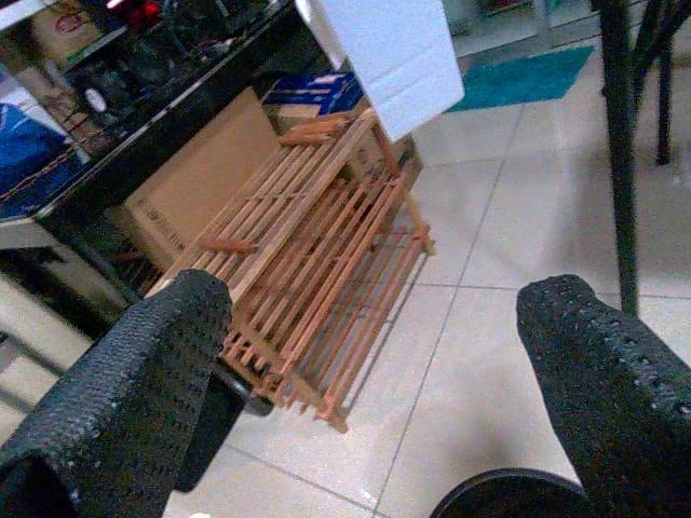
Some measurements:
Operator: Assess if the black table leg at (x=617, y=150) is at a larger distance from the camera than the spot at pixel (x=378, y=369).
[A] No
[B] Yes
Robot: [A]
